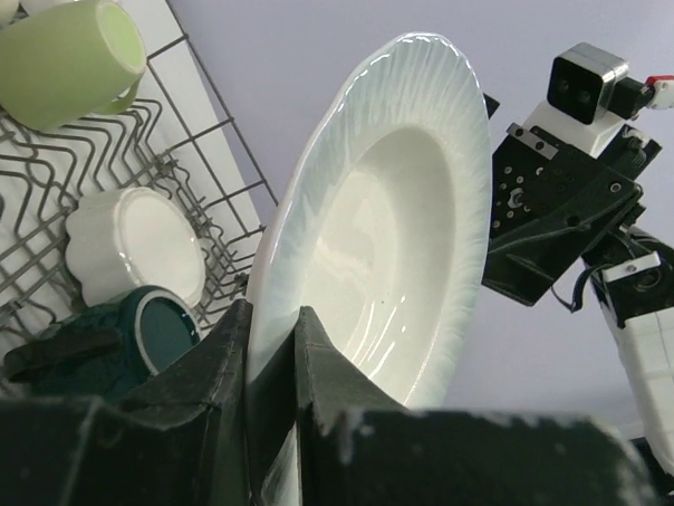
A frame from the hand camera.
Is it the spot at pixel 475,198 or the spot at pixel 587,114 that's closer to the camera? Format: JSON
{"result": "spot at pixel 475,198"}
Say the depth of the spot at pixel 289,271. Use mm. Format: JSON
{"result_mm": 118}
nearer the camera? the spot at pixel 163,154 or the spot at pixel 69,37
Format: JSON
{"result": "spot at pixel 69,37"}
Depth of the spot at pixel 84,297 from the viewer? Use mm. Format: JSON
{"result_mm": 364}
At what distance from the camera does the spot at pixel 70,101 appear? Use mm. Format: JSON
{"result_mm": 360}
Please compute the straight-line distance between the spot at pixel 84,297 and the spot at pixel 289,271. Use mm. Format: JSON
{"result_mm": 311}
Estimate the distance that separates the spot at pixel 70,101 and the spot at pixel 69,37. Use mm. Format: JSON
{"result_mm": 49}
